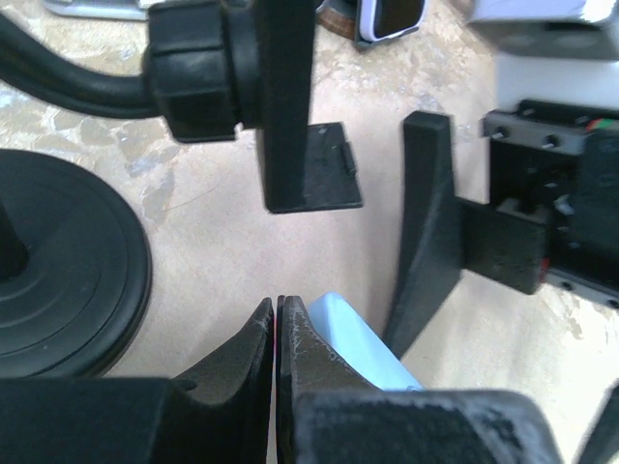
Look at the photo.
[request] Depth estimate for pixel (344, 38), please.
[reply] 33.6 centimeters
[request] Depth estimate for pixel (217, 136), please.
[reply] 7.9 centimeters
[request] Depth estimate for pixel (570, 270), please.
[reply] 20.0 centimeters
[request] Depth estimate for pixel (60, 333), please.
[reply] 15.7 centimeters
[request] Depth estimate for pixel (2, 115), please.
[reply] 19.8 centimeters
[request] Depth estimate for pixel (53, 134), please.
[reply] 20.4 centimeters
